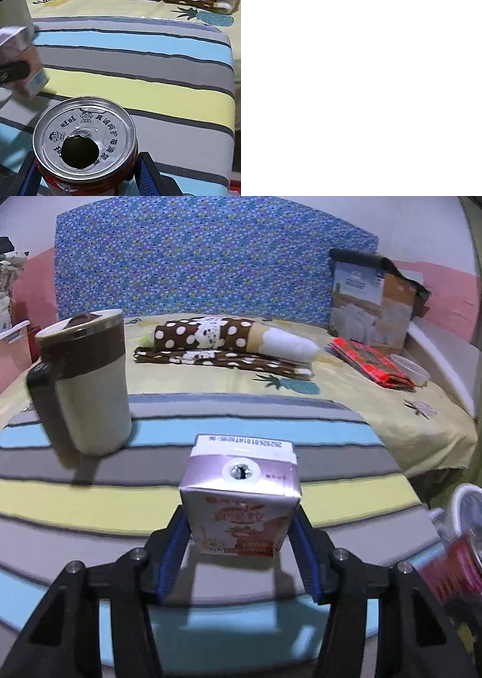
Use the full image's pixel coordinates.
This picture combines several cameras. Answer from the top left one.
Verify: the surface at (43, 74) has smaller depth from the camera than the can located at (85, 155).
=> nope
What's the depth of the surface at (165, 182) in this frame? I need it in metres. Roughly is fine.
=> It's roughly 0.09 metres from the lens.
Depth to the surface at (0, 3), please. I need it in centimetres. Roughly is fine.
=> Close to 29 centimetres.
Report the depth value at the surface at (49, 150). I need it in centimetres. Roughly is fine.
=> It's roughly 9 centimetres from the lens.
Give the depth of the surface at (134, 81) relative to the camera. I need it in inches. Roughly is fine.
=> Estimated at 10 inches.
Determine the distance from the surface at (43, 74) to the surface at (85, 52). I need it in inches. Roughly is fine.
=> Looks like 4 inches.
